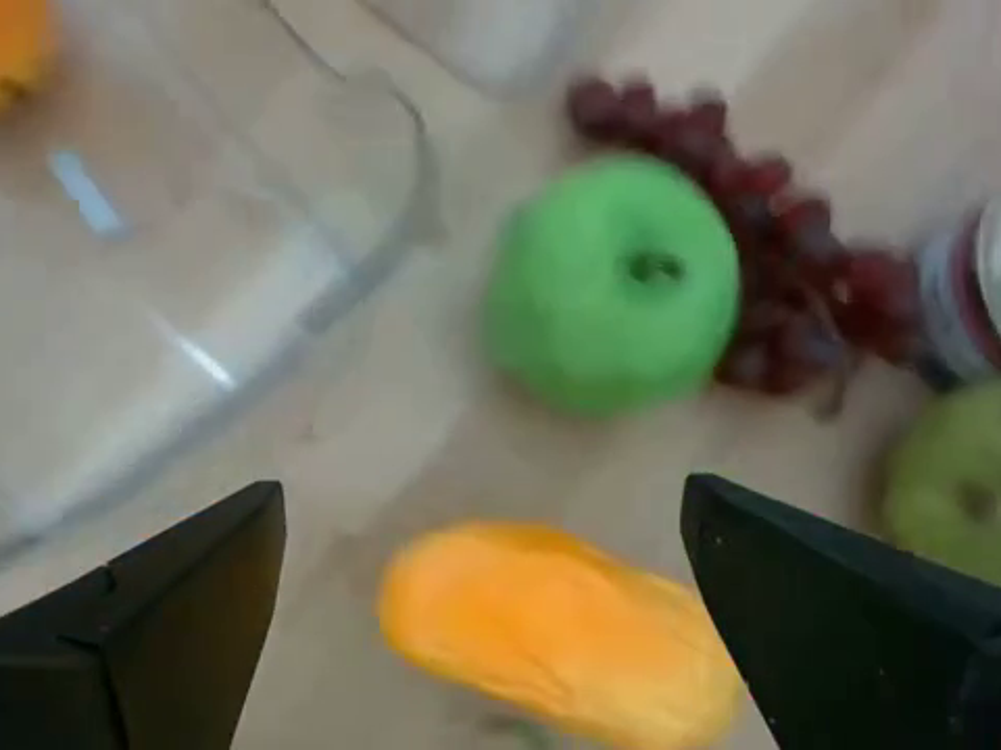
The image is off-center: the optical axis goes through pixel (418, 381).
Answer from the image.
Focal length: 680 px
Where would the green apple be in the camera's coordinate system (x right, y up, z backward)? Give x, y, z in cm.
(5.6, 2.6, -19.4)
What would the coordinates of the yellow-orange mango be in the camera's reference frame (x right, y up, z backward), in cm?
(4.2, -7.3, -20.4)
